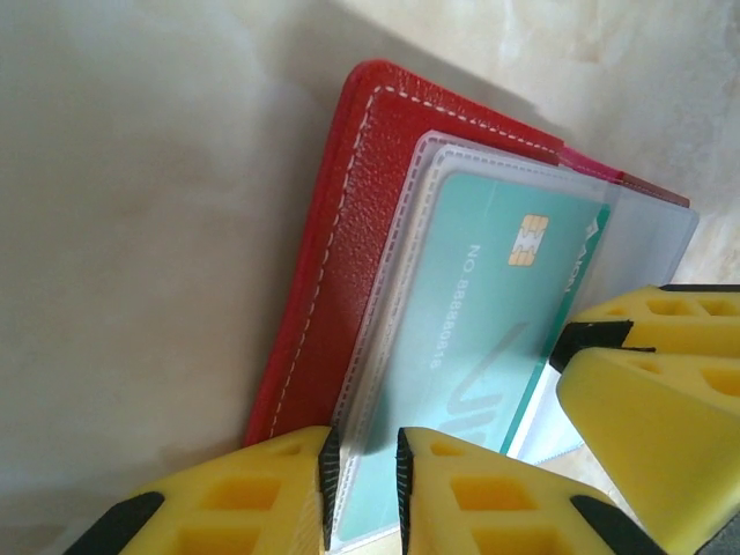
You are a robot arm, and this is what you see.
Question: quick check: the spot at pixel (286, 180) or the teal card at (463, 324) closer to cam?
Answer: Going with the spot at pixel (286, 180).

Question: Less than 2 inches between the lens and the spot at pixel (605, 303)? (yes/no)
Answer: no

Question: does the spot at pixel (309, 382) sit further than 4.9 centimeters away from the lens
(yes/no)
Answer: yes

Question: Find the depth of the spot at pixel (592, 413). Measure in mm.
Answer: Roughly 101 millimeters.

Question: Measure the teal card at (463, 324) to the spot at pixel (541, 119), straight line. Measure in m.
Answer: Close to 0.051 meters.

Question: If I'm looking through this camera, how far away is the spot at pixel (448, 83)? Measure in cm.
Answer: The depth is 8.4 centimeters.

